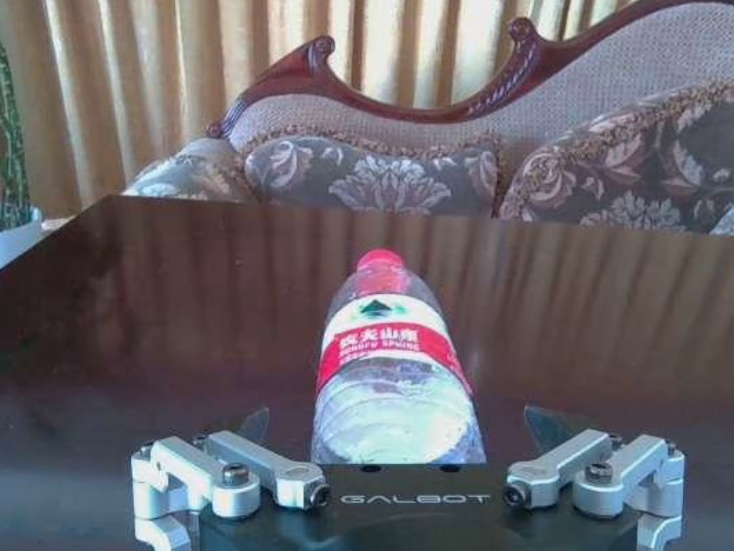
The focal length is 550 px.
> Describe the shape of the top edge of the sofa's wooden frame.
Curved and wavy, with scrolled ends
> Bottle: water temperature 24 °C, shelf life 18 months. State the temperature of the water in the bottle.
The water in the bottle is at 24 °C.
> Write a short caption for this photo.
Gripper facing a water bottle on a dark table
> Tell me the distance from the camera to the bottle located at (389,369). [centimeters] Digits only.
21.7
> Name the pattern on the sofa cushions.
Pale floral and leafy pattern
